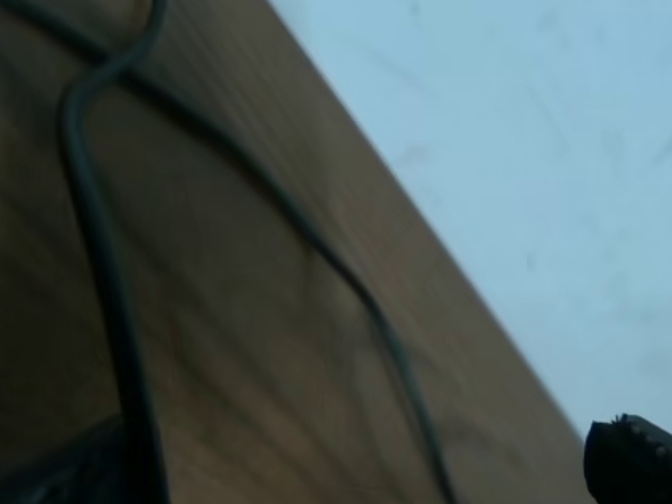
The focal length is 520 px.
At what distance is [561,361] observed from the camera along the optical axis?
349 mm

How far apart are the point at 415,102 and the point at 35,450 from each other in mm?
206

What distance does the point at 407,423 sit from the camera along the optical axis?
0.262 meters

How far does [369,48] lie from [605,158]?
0.396ft

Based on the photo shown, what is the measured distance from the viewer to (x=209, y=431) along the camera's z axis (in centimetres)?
18.7

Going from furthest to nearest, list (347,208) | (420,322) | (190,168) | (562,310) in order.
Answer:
(562,310), (420,322), (347,208), (190,168)

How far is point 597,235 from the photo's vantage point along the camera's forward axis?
0.856 feet

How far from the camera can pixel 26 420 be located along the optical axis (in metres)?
0.150

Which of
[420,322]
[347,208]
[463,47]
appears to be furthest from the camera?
[420,322]

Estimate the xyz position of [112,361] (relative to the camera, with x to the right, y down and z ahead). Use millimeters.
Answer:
(-70, 35, 168)

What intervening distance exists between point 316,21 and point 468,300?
184 millimetres

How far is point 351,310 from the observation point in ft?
0.816

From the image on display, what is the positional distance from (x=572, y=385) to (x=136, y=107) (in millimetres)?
334

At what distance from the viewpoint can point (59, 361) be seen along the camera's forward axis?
159 millimetres

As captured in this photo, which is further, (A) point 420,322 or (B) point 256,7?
(A) point 420,322

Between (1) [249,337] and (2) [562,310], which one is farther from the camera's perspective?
(2) [562,310]

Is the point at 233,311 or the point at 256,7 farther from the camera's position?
the point at 256,7

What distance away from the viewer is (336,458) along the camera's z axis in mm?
225

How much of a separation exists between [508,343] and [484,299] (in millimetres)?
42

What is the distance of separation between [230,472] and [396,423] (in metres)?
0.096

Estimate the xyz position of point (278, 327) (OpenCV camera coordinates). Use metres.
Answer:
(-0.023, 0.031, 0.217)

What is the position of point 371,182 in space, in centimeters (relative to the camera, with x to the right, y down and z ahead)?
(1.9, -3.7, 27.6)

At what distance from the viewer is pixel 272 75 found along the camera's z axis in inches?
9.42
